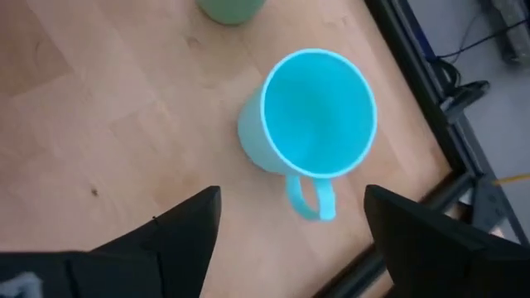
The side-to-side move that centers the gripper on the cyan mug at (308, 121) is 1.1 in right.
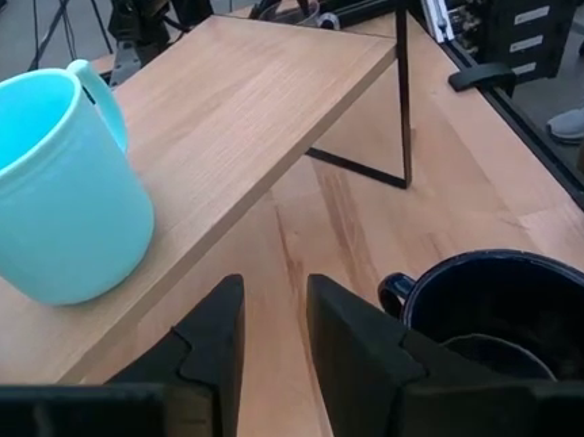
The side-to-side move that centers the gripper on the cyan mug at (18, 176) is 3.5 in left.
